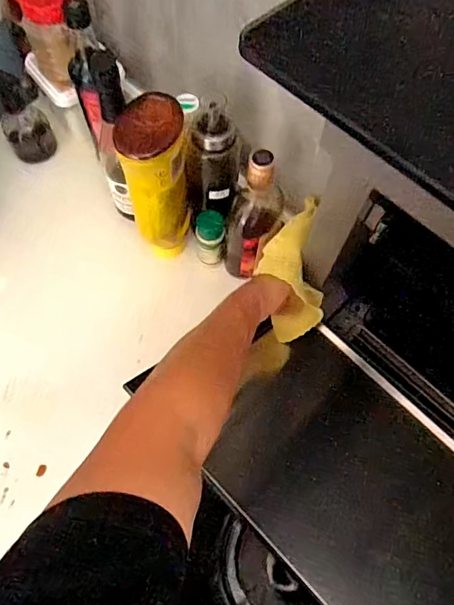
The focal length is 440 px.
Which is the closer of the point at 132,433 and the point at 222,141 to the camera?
the point at 132,433

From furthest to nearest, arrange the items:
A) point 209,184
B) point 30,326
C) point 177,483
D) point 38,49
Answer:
point 30,326 → point 38,49 → point 209,184 → point 177,483

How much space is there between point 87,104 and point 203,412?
489 millimetres

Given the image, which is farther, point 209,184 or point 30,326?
point 30,326

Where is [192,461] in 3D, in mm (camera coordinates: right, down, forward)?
(-25, 115, 321)

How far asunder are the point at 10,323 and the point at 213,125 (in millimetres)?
586

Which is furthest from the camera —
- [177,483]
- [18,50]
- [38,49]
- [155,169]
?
[18,50]

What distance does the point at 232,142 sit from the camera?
0.515m

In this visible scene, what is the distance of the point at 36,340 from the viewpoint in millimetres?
912

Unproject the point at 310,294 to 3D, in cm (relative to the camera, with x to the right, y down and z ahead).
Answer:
(10.3, -1.0, 55.0)

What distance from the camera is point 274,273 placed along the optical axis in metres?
0.507

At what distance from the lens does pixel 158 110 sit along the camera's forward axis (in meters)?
0.467

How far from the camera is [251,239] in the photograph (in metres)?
0.565

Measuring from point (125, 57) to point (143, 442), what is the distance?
2.133ft

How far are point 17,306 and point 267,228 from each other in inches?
21.33

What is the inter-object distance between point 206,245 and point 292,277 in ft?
0.499

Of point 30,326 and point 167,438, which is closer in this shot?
point 167,438

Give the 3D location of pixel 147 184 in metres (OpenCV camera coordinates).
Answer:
(-0.088, -0.130, 0.490)

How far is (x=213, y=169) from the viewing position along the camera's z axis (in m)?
0.550

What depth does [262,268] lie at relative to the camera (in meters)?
0.521

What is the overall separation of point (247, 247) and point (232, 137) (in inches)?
5.22

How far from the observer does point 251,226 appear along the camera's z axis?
55.5cm

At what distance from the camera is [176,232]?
604mm
